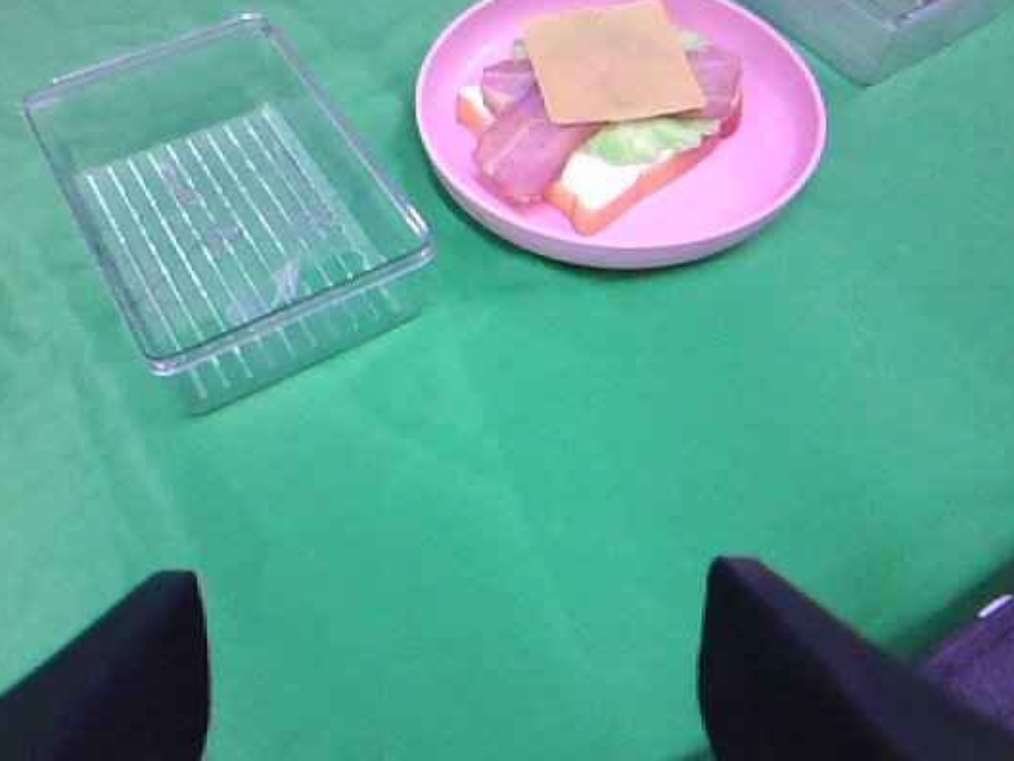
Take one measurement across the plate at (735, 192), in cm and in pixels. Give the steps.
True size ≈ 20.8 cm
Edge pixels: (416, 119), (825, 119)
Size in pixels = 825 - 416 = 409 px
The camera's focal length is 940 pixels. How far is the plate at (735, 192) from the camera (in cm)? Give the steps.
Depth = focal length * true size / size in pixels = 940 * 20.8 / 409 = 47.8 cm
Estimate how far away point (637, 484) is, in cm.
40.4
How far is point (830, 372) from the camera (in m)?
0.437
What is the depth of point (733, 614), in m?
0.109
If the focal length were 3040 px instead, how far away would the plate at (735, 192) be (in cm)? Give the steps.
Depth = focal length * true size / size in pixels = 3040 * 20.8 / 409 = 154.6 cm
